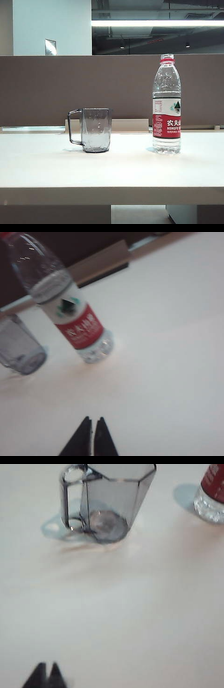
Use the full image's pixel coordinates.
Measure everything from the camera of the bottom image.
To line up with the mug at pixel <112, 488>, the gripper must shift right.
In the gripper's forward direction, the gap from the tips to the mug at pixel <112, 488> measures 238 millimeters.
